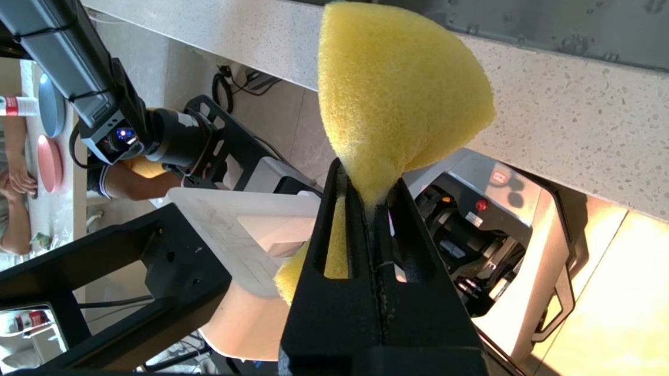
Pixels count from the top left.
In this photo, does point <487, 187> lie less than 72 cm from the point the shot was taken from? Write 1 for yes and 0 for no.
0
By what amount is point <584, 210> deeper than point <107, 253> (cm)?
77.1 cm
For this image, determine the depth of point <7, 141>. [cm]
146.6 cm
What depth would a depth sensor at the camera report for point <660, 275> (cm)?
96.8 cm
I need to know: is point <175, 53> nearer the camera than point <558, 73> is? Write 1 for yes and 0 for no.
0
